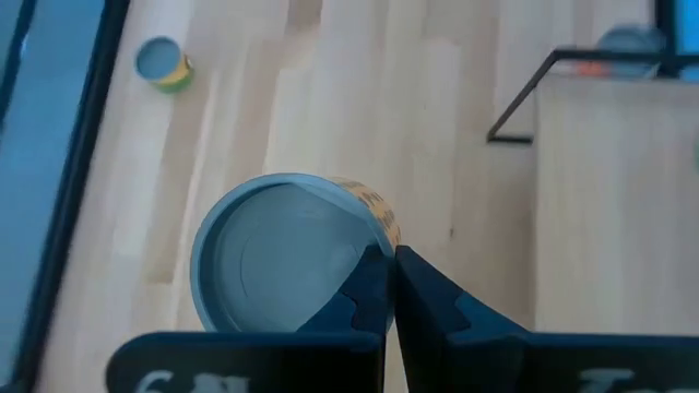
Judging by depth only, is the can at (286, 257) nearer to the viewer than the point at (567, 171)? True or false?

true

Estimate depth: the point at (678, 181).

Relative to the camera, the point at (678, 181) sits at a depth of 26.4 cm.

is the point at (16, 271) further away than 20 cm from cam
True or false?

true

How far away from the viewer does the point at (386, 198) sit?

The camera is separated from the point at (386, 198) by 42.9 cm.

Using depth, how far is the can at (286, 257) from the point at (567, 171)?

The direct distance between the can at (286, 257) and the point at (567, 171) works out to 24.5 cm.

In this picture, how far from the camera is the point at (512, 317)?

The point at (512, 317) appears at a camera distance of 39.1 cm.

